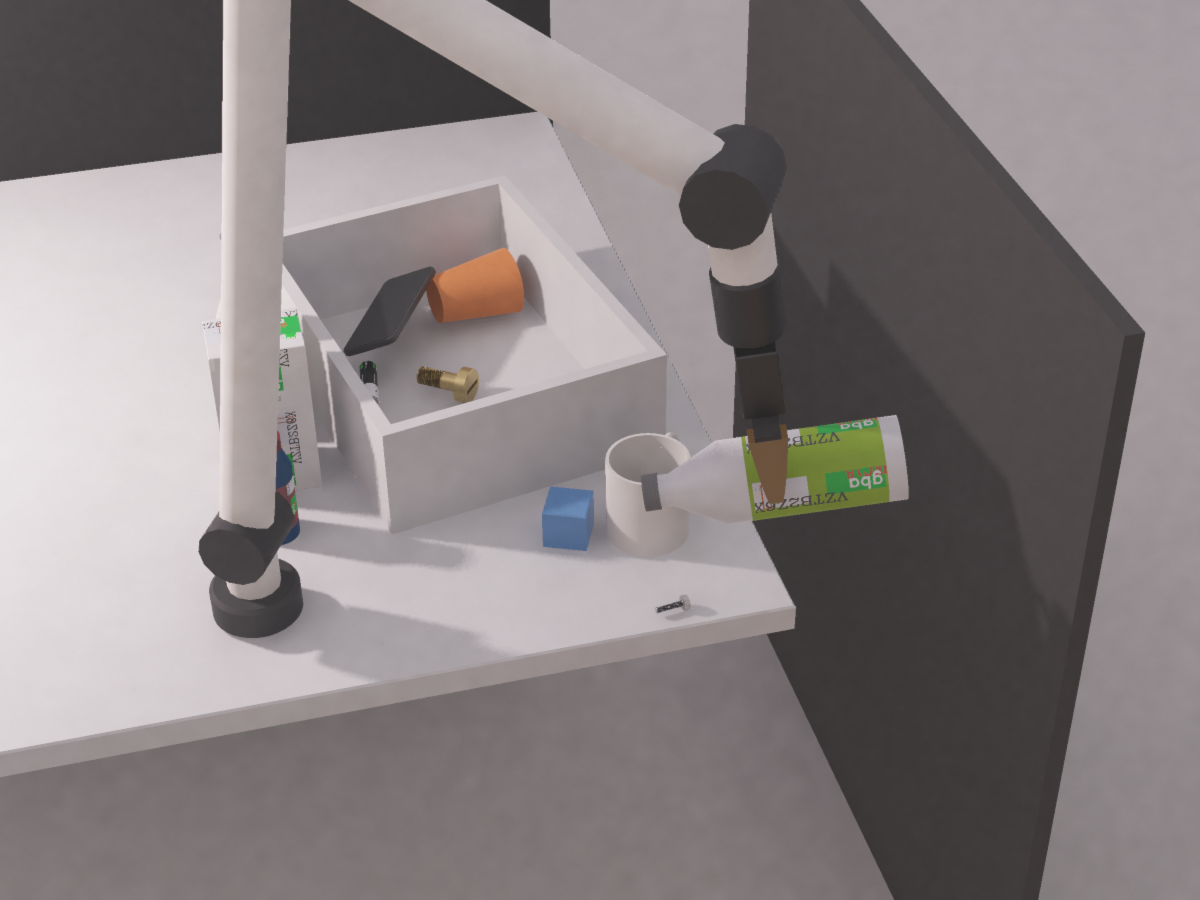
* **farther target (the mug @ <627, 495>, the bottle @ <811, 477>):** The mug
* **depth at the battery @ <370, 378>:** 2.10 m
* **the point at <549, 419> distance from viewpoint:** 1.93 m
* **the cup @ <477, 289> z-depth:** 2.17 m
* **dist the battery @ <370, 378> to the point at <148, 10>:** 0.63 m
